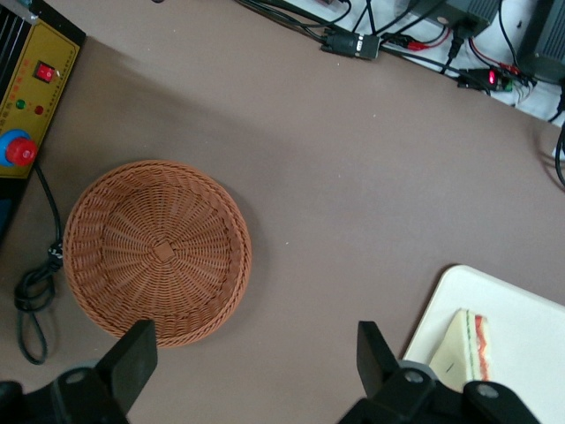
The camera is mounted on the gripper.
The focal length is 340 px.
Measured against the claw, the reddish-brown wicker basket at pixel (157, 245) lies left.
The z-distance from the camera to the reddish-brown wicker basket is 560 mm.
